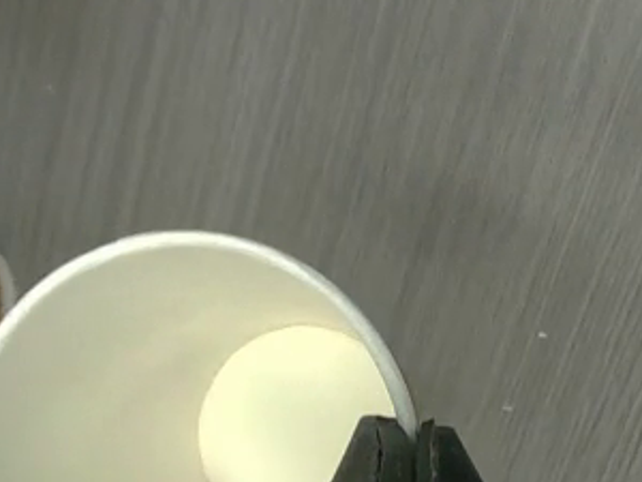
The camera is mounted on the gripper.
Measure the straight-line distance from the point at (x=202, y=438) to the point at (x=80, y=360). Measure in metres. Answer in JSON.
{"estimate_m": 0.048}
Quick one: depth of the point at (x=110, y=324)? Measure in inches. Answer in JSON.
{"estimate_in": 6.9}
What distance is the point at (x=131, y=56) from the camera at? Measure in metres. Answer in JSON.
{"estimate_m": 0.410}
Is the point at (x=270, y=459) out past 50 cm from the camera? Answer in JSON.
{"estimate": false}
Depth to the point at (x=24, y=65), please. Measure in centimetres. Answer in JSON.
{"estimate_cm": 43.9}
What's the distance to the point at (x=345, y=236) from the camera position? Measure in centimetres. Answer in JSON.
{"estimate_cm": 36.7}
